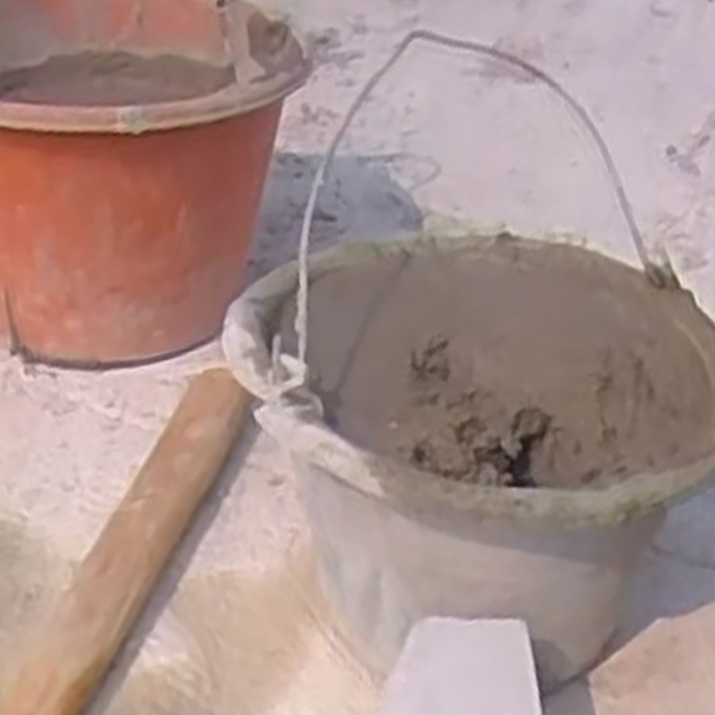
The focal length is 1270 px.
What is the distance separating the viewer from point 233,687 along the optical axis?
0.650 m

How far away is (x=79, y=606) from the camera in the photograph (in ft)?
2.146

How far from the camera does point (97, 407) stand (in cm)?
85.4

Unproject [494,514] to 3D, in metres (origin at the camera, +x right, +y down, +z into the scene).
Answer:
(0.054, 0.062, 0.507)

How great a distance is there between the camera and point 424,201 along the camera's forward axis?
3.708 ft

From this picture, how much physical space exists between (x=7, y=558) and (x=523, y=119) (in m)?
0.713

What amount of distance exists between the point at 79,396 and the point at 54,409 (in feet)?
0.069

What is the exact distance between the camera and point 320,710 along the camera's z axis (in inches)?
25.10

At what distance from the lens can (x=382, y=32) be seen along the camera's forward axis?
4.817 ft

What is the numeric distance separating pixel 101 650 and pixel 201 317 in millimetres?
309

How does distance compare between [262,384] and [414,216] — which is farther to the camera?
[414,216]

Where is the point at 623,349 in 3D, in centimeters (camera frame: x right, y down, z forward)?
(13.5, -0.4, 64.4)

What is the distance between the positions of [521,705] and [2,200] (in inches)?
18.45

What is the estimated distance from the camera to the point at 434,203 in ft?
3.710

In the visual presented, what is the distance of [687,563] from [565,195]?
1.587ft

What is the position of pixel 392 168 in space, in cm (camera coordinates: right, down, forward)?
(3.3, -17.5, 116.9)

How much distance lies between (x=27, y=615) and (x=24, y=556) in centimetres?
5.3

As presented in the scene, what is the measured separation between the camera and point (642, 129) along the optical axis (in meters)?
1.245

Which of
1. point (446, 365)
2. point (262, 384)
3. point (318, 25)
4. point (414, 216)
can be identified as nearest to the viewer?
point (262, 384)

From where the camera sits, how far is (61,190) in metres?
0.781

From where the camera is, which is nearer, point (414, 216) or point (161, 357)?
point (161, 357)

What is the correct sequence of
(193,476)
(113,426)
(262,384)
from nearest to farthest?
(262,384) → (193,476) → (113,426)

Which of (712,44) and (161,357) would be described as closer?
(161,357)
